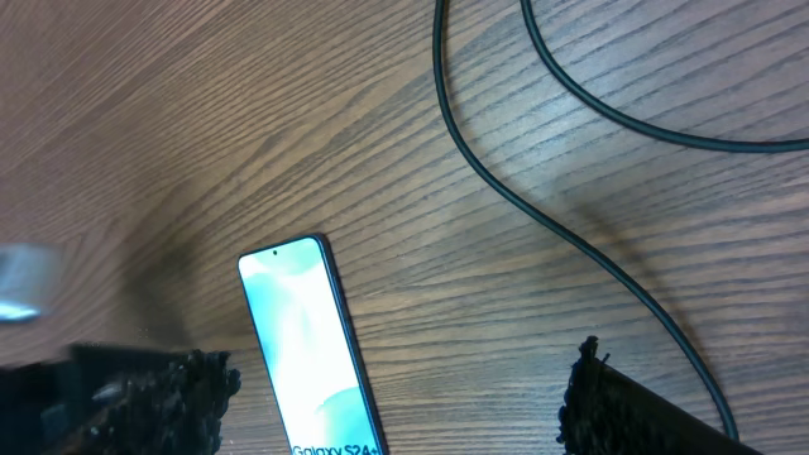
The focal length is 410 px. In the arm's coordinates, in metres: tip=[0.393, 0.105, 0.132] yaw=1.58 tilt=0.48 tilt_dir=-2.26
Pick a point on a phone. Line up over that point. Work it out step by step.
Phone: at (310, 354)
Where the gripper would land: (496, 259)
Offset right in the image ≈ -0.118 m
Offset up in the image ≈ -0.073 m
Image right, in the arm's axes = (cos(yaw), sin(yaw)) = (cos(1.58), sin(1.58)) = (-0.009, 1.000)
Image up, in the arm's axes = (-sin(yaw), cos(yaw)) = (-1.000, -0.009)
Move = offset right * image right + offset up * image up = -0.118 * (-0.009, 1.000) + (-0.073) * (-1.000, -0.009) = (0.074, -0.117) m
Target = tip + move = (0.393, 0.105) + (0.074, -0.117) = (0.467, -0.012) m
Length of the move = sqrt(0.074^2 + (-0.117)^2) = 0.138 m
Lined up already (within 0.02 m)? 0.138 >= 0.02, so no
